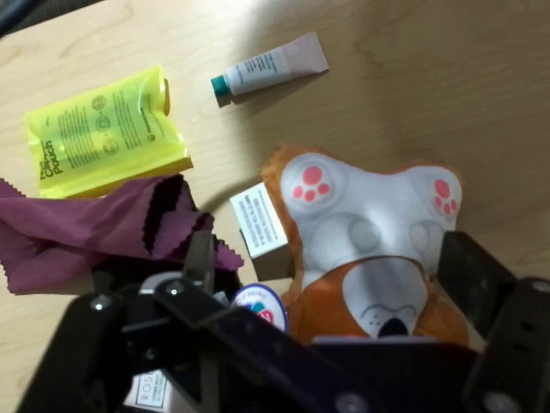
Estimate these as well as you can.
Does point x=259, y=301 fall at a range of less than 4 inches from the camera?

No

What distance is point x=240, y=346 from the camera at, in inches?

It's 3.4 inches away.

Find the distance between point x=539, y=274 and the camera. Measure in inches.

Somewhere near 9.2 inches.

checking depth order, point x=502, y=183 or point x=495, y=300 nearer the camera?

The closer one is point x=495, y=300.

